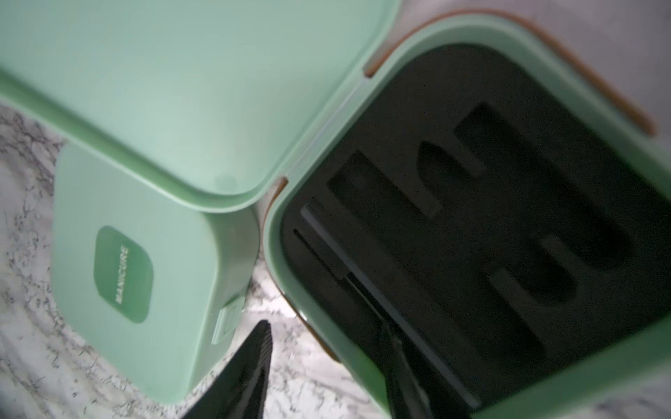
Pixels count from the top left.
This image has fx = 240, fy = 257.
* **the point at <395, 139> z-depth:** 80 mm
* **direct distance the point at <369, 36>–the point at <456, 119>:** 39 mm
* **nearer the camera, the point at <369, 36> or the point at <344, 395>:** the point at <369, 36>
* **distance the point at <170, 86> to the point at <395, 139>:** 92 mm
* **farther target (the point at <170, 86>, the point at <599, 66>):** the point at <170, 86>
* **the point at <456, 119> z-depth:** 74 mm
